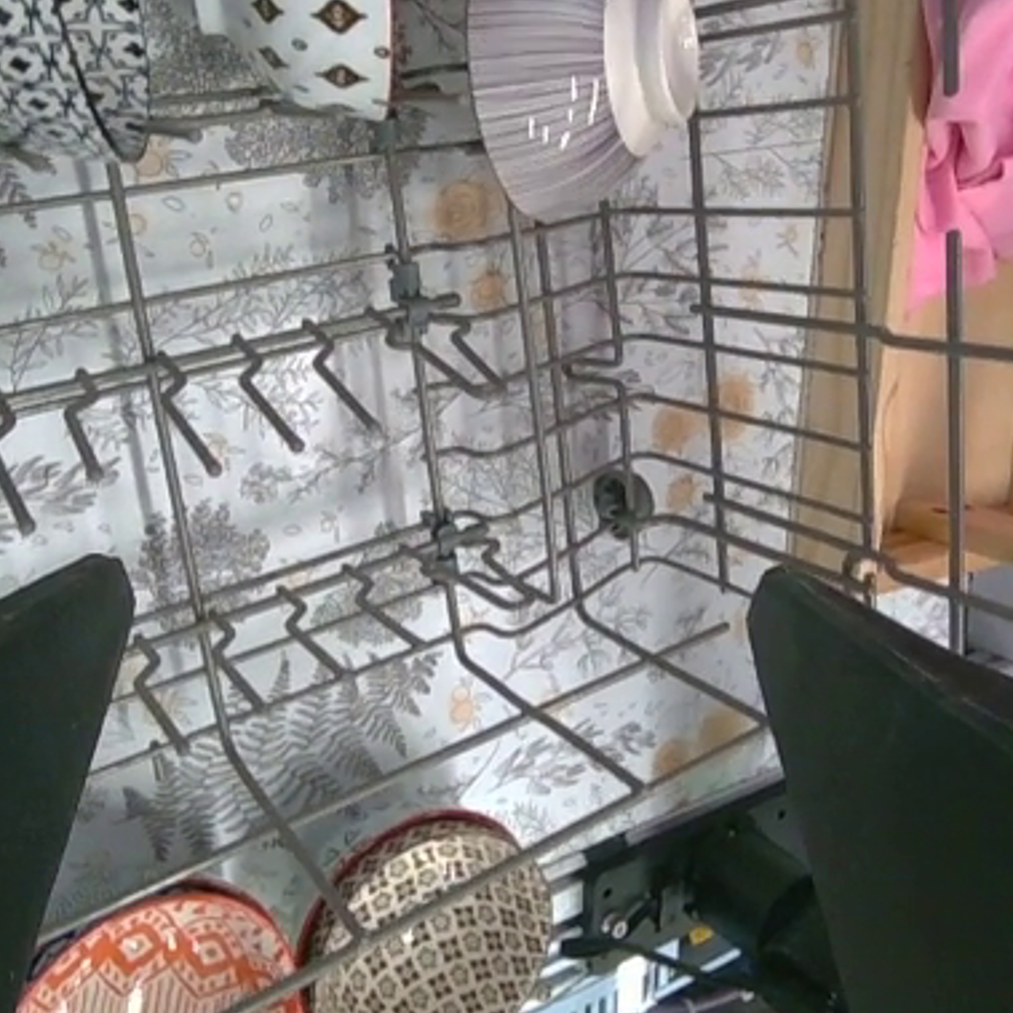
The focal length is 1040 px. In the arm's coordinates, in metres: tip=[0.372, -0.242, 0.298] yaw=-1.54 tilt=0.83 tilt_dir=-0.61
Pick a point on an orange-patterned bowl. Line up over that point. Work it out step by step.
Orange-patterned bowl: pixel (185, 955)
Spot straight below the gripper: (6, 290)
Offset right in the image ≈ 0.032 m
Offset up in the image ≈ -0.270 m
Image right, in the arm's axes = (cos(yaw), sin(yaw)) = (cos(-1.54), sin(-1.54)) = (0.031, -1.000)
Image up, in the arm's axes = (-sin(yaw), cos(yaw)) = (1.000, 0.031)
Move = offset right × image right + offset up × image up = 0.032 × (0.031, -1.000) + (-0.270) × (1.000, 0.031) = (-0.269, -0.040) m
Goal = tip + move = (0.372, -0.242) + (-0.269, -0.040) = (0.103, -0.282) m
Distance to move = √((-0.269)² + (-0.040)²) = 0.272 m
Lined up already (within 0.02 m)? 0.272 ≥ 0.02, so no
